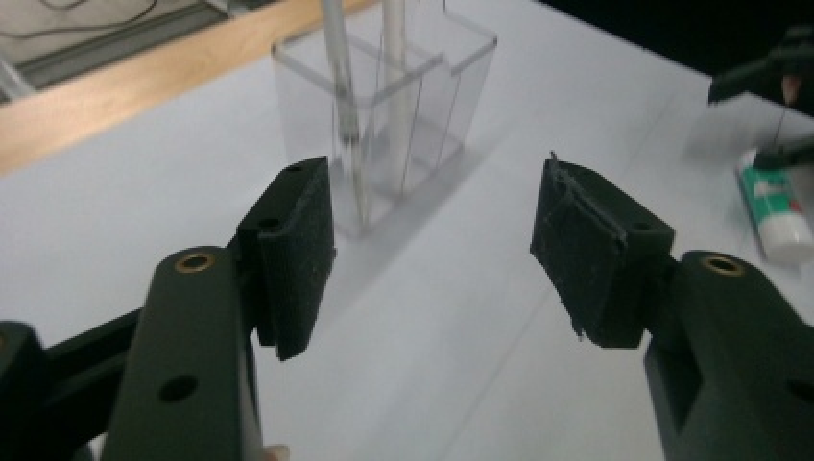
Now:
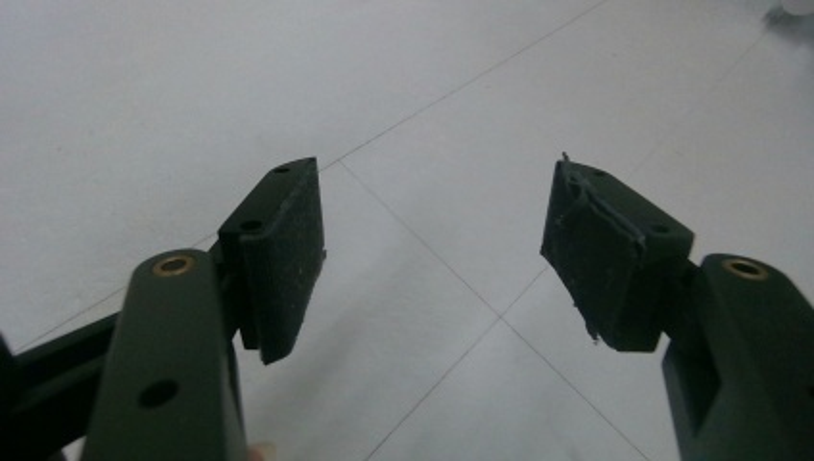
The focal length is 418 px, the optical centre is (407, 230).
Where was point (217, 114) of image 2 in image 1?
out of view
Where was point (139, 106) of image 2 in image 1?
out of view
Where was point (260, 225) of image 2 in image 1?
on the gripper
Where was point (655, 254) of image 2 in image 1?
on the gripper
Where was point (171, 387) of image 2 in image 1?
on the gripper
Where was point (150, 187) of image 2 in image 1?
out of view
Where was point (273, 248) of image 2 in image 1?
on the gripper
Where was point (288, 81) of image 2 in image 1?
out of view
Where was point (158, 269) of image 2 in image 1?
on the gripper
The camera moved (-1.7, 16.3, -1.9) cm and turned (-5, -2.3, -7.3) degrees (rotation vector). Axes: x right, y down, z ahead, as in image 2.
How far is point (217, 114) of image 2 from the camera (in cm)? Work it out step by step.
Same point in image 1: out of view, so can't triangulate
Estimated depth ≈ 18.3 cm
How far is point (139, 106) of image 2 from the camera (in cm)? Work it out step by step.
Same point in image 1: out of view, so can't triangulate
Estimated depth ≈ 17.8 cm
